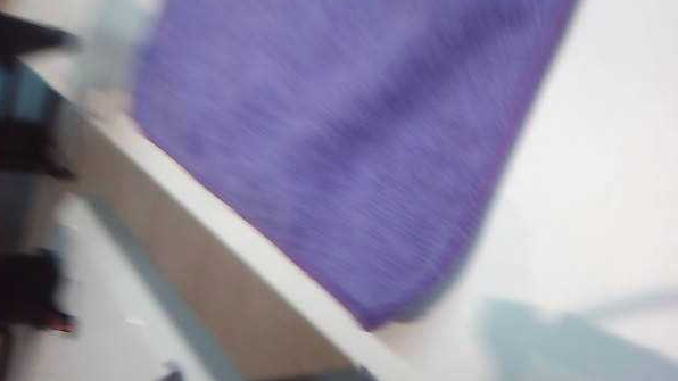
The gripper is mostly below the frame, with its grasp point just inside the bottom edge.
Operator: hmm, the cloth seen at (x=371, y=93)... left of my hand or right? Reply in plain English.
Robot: The lateral correction needed for the cloth seen at (x=371, y=93) is to the right.
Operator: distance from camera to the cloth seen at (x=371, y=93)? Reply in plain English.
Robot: The distance between the camera and the cloth seen at (x=371, y=93) comes out to 8.2 inches.
